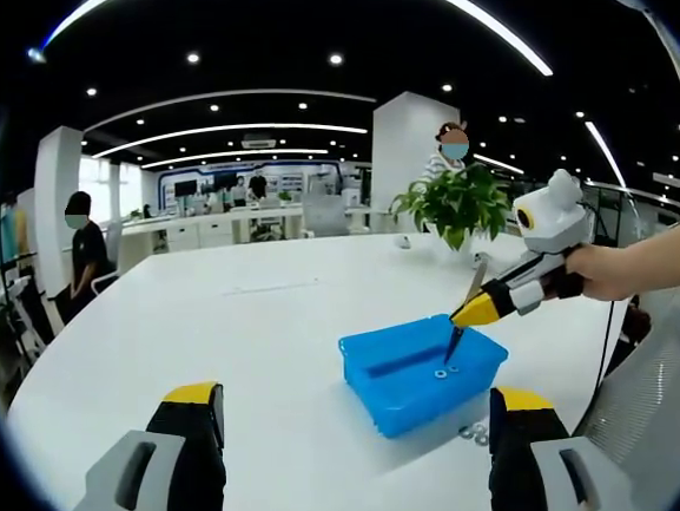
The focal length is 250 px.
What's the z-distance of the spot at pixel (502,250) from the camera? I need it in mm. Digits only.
985

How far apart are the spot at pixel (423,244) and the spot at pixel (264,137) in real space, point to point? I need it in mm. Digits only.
4758

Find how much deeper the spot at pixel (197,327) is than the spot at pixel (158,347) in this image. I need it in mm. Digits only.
73

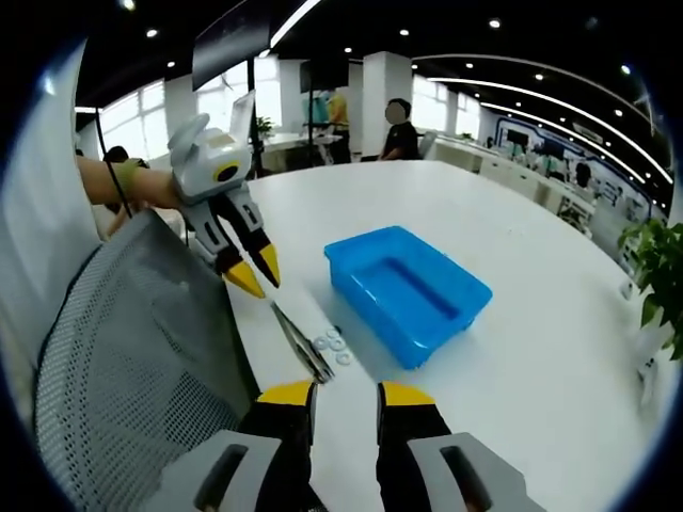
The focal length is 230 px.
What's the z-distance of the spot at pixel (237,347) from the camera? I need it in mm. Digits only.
236

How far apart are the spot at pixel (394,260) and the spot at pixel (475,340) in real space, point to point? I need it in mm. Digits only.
159

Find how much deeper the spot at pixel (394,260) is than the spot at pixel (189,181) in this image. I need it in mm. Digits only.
165

